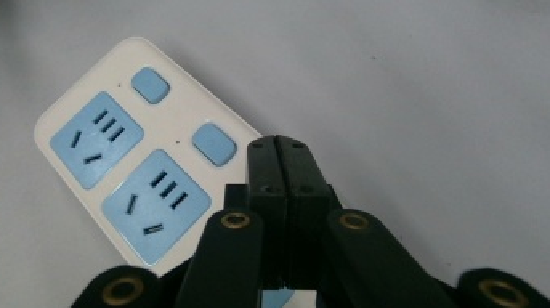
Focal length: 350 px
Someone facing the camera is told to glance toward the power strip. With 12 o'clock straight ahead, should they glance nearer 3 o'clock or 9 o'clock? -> 3 o'clock
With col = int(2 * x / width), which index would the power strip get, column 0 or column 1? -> Column 0
